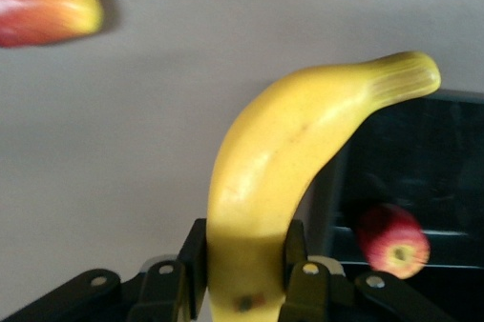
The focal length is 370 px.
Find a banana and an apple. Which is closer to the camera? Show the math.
Banana: at (286, 177), depth ≈ 13.0 cm
Apple: at (392, 238), depth ≈ 36.3 cm
Depths: 13.0 < 36.3
Answer: banana
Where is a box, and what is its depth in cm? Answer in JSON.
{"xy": [477, 131], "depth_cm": 41.3}
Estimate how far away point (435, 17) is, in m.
0.376
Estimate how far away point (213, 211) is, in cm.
13.5
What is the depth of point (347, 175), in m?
0.414
